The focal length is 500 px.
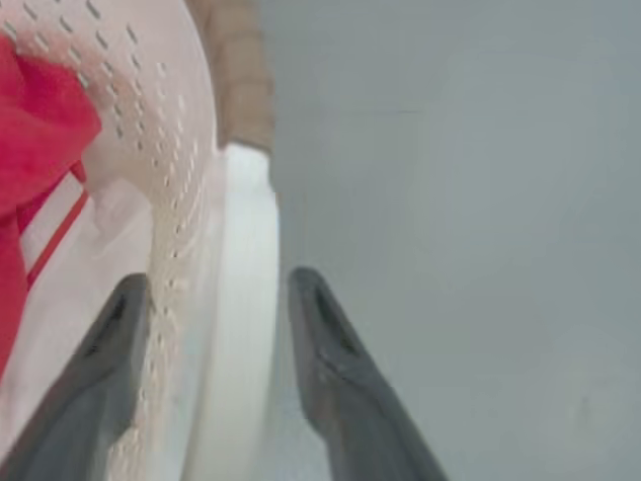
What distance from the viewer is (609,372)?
23.4 centimetres

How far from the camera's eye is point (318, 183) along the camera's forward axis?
0.23 metres

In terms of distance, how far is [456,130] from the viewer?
23.8cm

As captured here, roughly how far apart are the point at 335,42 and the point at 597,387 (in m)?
0.19

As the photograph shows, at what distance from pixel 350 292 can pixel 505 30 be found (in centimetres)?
13.3

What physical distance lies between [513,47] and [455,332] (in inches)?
5.00

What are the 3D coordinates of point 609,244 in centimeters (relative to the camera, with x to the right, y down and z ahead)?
(11.9, 0.2, 24.0)

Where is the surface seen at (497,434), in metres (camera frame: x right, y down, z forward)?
(0.073, 0.082, 0.231)

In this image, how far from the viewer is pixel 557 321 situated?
239 mm

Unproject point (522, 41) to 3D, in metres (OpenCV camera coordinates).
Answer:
(0.086, -0.087, 0.240)

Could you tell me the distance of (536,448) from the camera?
23.1 cm

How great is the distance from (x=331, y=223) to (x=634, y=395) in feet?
0.46

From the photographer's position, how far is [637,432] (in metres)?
0.23

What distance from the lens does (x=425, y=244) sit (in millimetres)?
235

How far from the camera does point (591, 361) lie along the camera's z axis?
9.27 inches

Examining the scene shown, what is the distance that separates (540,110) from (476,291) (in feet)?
0.27

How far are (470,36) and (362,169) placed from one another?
0.07m

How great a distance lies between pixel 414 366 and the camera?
229mm
